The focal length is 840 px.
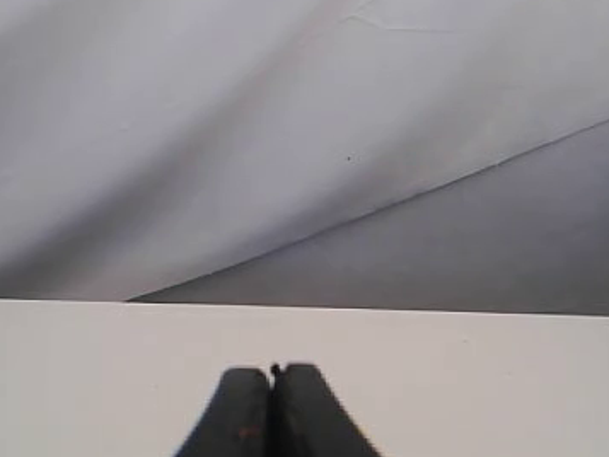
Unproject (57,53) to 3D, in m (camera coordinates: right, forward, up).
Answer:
(-0.249, 0.837, 0.176)

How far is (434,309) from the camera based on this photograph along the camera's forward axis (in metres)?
1.032

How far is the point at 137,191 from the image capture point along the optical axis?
0.900 metres

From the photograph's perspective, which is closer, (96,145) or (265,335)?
(265,335)

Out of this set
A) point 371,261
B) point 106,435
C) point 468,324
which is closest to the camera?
point 106,435

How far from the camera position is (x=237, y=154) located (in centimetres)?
90.6

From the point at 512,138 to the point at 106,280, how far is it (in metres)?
0.484

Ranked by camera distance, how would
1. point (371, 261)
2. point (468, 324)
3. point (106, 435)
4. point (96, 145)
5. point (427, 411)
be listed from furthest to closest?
point (371, 261) > point (96, 145) > point (468, 324) > point (427, 411) > point (106, 435)

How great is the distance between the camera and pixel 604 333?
71.7cm

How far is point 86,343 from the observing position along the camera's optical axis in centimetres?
63.6

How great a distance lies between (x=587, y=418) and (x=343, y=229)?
0.433 m

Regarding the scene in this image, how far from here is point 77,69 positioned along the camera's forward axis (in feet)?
2.771

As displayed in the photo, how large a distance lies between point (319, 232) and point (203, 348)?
1.130ft

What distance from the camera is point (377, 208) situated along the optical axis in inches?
37.90

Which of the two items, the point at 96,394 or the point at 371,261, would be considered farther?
the point at 371,261

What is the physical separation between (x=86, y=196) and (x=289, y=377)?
2.674 feet

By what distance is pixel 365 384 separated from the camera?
60.6 centimetres

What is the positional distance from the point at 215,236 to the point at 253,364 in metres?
0.332

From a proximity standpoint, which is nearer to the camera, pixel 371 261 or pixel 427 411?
pixel 427 411

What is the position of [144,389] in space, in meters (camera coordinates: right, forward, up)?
(-0.111, 0.578, -0.112)

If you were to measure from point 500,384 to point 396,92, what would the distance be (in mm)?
399

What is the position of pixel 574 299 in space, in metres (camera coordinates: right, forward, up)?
(0.332, 1.058, -0.088)

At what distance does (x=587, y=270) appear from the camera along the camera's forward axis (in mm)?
1045
